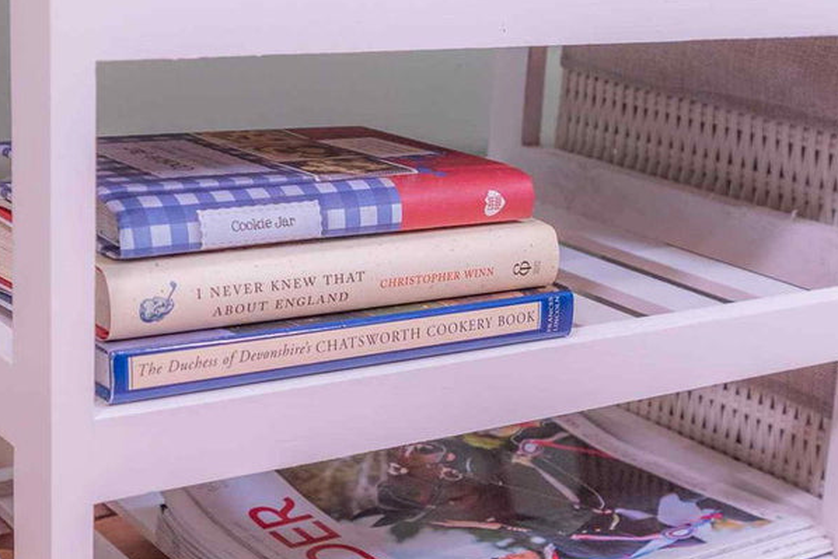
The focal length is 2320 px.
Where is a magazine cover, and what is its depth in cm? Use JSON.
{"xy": [489, 523], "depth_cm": 131.3}
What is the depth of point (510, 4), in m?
1.08
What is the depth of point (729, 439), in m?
1.44
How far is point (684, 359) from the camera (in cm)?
118.1
